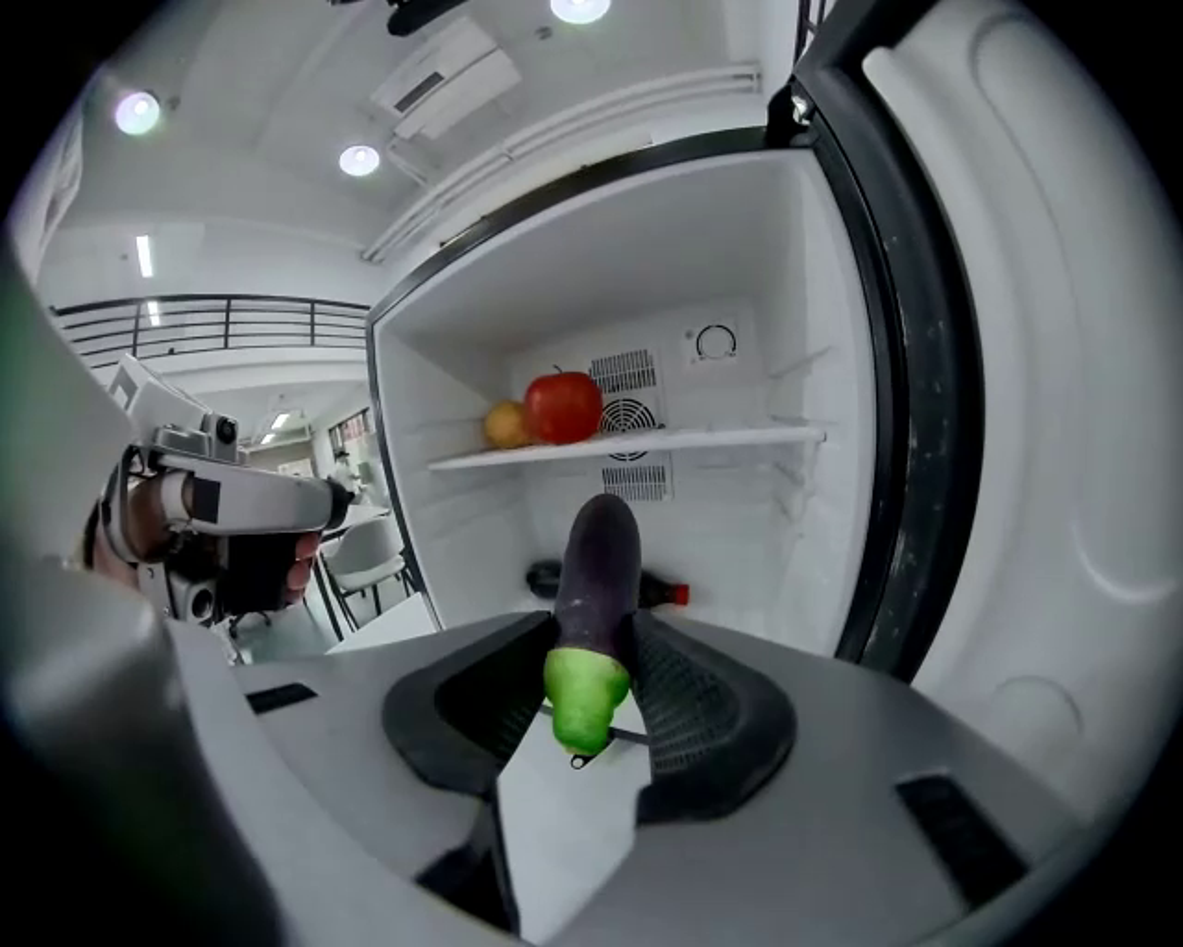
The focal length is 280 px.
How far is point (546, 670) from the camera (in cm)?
9.4
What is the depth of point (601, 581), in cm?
11.4
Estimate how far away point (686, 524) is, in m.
0.359
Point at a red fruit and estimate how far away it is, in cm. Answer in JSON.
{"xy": [564, 402], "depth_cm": 24.9}
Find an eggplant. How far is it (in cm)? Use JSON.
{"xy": [585, 676], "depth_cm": 8.7}
